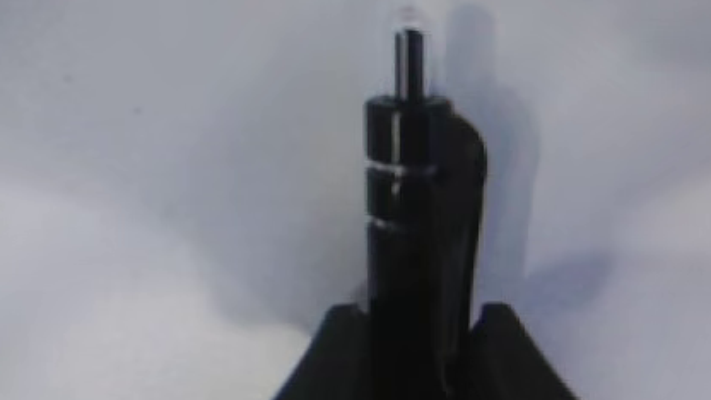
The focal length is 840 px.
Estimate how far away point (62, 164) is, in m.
0.124
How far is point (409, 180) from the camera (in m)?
0.105
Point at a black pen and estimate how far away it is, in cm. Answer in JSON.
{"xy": [416, 221], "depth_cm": 10.6}
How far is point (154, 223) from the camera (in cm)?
12.7
